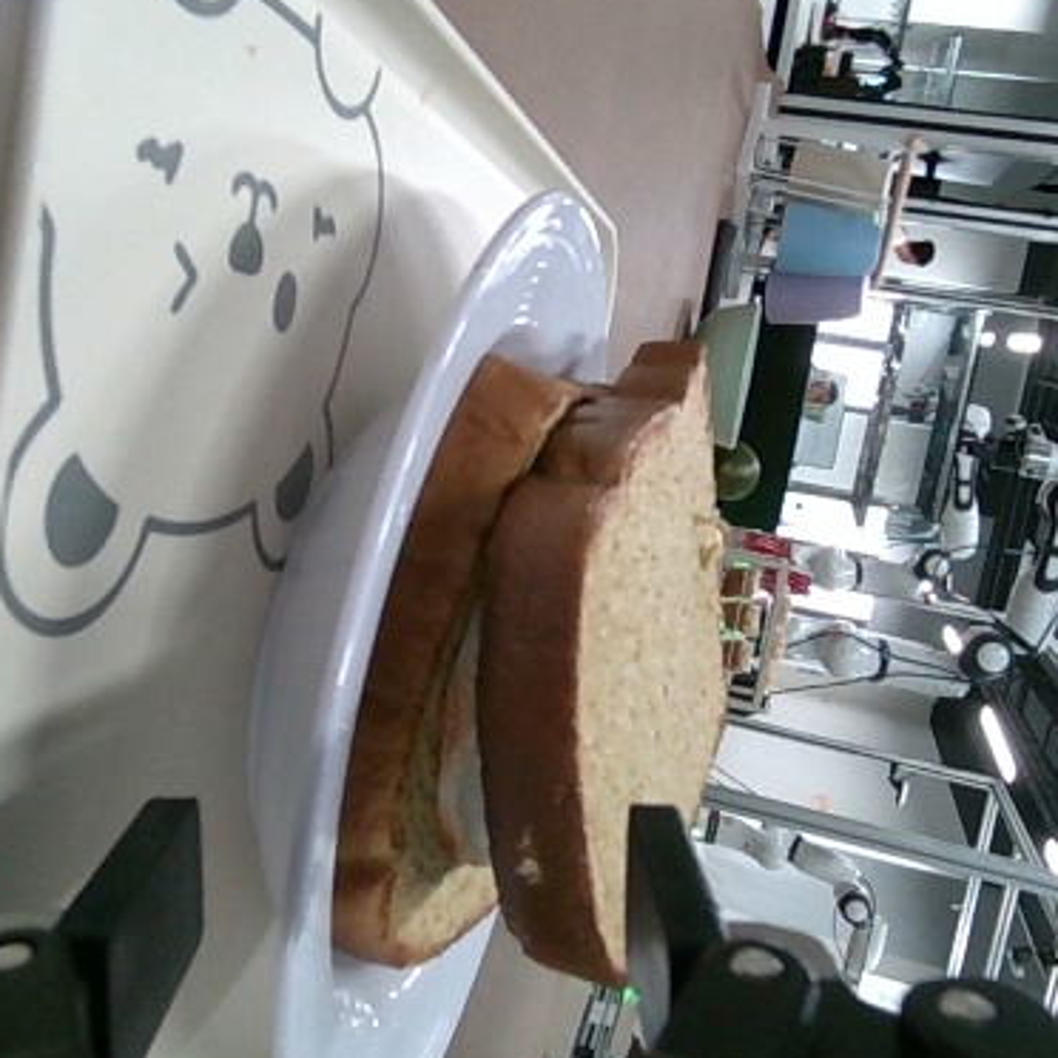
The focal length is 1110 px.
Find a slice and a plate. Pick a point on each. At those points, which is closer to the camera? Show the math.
Slice: at (598, 684), depth ~ 20.0 cm
Plate: at (365, 1028), depth ~ 24.1 cm
Comparison: 20.0 < 24.1
Answer: slice
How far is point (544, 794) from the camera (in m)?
0.192
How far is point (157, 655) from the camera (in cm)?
17.9
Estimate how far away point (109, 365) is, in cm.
15.0
